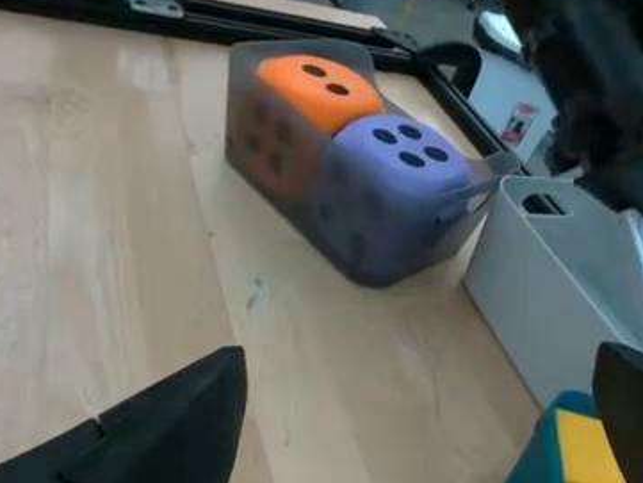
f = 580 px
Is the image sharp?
No, it's somewhat blurry
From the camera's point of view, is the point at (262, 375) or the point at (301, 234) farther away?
point at (301, 234)
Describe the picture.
A gripper's view of a wooden tabletop shows a translucent bin holding an orange die and a purple die, next to an open light grey bin.
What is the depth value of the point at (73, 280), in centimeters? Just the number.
32.2
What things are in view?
Large dice, bins, wooden table, gripper fingers, teal and yellow object
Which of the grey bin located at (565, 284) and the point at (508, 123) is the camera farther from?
point at (508, 123)
